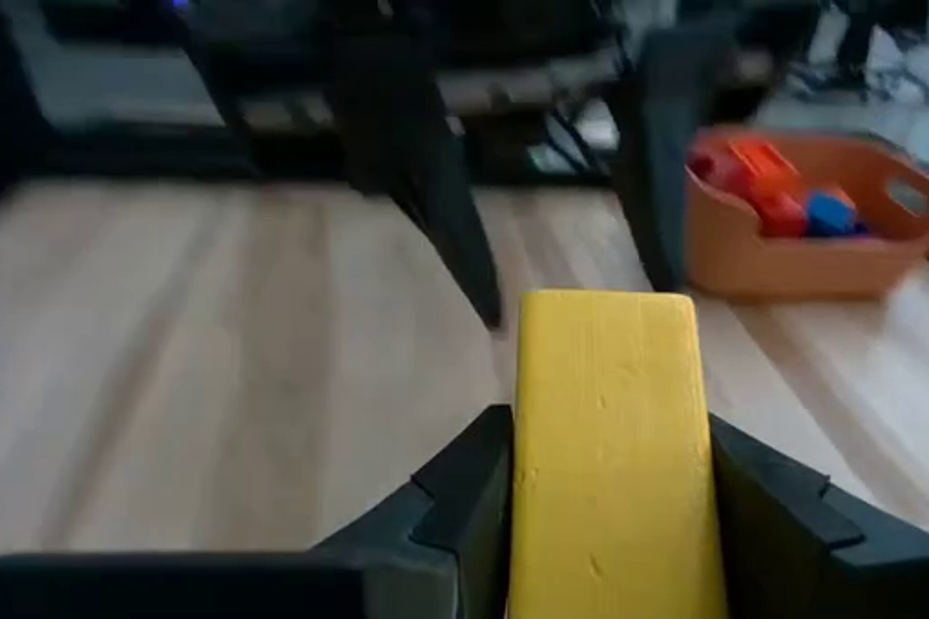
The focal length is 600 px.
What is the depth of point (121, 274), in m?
0.37
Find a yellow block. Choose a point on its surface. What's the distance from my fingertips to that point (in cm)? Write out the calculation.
Where the fingertips would meet: at (603, 434), depth ~ 10.9 cm
Yellow block: at (606, 455), depth ~ 8.7 cm
Ahead = object depth - fingertip depth = 8.7 - 10.9 = -2.2 cm
Right of the fingertips ~ -0.2 cm
Down from the fingertips ~ -0.1 cm
Straight-line distance = sqrt(ahead**2 + right**2 + down**2) = sqrt((-2.2)**2 + (-0.2)**2 + (-0.1)**2) = 2.2 cm
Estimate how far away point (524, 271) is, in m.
0.43
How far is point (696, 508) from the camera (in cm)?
8.4
